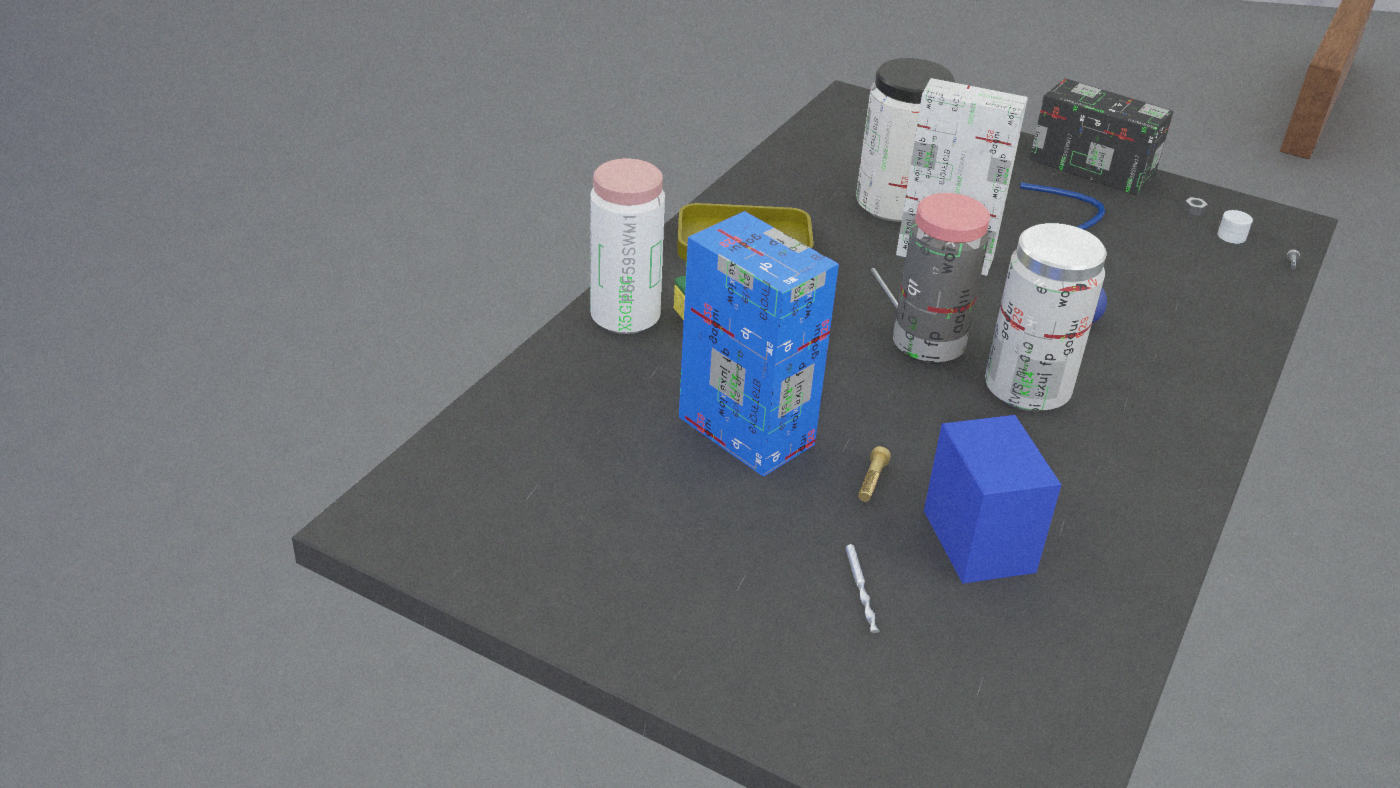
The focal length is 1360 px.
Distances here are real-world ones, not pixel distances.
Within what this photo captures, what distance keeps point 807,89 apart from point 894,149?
2.465 metres

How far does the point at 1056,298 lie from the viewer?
1064 mm

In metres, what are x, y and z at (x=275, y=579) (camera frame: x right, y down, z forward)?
(-0.682, 0.298, 2.178)

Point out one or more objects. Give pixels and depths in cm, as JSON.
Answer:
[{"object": "jar", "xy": [941, 277], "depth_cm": 112.6}, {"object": "box", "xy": [963, 151], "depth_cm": 123.9}]

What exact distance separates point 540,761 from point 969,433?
1.154 m

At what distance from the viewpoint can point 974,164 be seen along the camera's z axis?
4.075ft

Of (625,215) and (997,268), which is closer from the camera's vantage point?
(625,215)

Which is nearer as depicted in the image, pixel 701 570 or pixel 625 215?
pixel 701 570

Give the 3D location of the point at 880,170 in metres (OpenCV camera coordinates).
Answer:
(0.179, -0.222, 1.345)

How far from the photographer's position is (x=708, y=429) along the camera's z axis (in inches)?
42.70

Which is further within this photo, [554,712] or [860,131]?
[554,712]

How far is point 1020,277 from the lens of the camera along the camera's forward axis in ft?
3.526

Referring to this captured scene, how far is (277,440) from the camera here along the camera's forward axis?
2.447 m

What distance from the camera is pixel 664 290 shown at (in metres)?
1.257

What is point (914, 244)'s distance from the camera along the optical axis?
3.707 ft

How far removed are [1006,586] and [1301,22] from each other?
154.70 inches

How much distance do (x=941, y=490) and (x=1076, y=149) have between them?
0.616 metres

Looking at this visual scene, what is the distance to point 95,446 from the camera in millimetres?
2410
